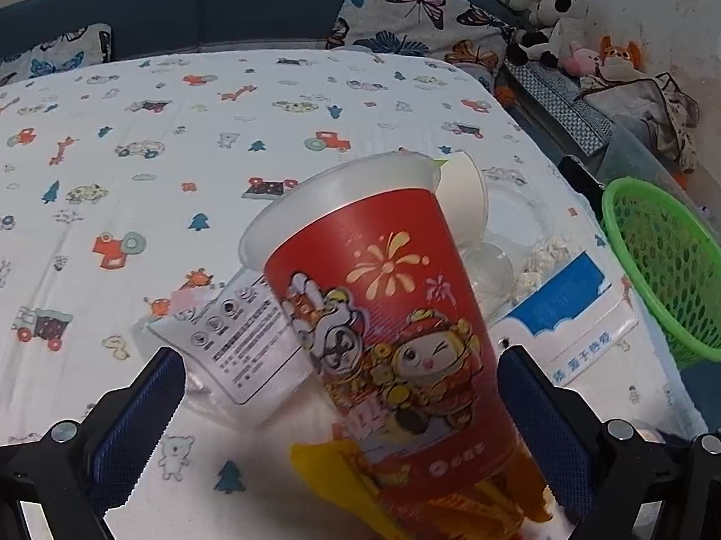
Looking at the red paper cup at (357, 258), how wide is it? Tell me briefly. About 6.1 cm, judging by the image.
